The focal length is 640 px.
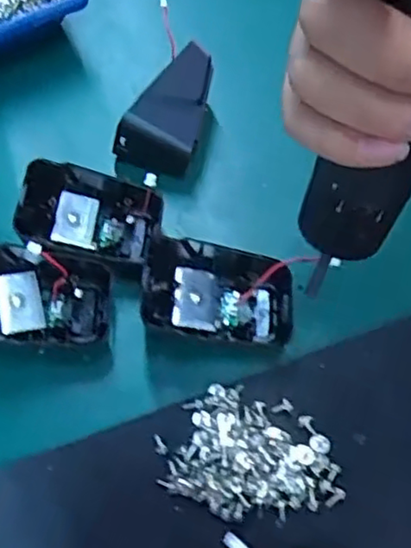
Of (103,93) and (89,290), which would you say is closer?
(89,290)

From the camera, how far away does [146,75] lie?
37.1cm

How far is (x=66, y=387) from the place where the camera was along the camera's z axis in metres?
0.296

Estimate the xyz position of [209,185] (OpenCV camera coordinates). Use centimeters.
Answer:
(0.2, -4.7, 34.1)

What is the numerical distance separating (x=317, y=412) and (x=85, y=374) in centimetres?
10.5

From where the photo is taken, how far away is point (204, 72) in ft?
1.081

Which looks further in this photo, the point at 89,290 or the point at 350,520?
the point at 89,290

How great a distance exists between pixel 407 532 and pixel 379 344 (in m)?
0.076

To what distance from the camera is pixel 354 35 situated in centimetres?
17.1

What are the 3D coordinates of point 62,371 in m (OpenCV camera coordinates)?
(-0.067, 0.045, 0.298)

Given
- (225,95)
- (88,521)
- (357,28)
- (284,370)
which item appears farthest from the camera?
(225,95)

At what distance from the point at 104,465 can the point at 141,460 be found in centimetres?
1.6

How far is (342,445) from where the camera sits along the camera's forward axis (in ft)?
0.951

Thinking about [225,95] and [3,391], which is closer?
[3,391]

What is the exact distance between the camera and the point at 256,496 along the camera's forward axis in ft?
0.909

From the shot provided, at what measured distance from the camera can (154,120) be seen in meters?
0.312

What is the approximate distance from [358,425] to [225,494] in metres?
0.065

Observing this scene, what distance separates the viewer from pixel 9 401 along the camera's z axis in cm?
29.0

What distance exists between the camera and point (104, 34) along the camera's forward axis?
38.2cm

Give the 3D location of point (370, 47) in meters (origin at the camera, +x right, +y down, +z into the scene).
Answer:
(0.044, -0.061, 0.171)

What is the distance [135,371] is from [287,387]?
0.069 m

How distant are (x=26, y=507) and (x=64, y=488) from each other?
1.7 centimetres

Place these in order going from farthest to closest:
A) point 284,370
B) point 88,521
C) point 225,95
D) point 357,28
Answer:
point 225,95, point 284,370, point 88,521, point 357,28
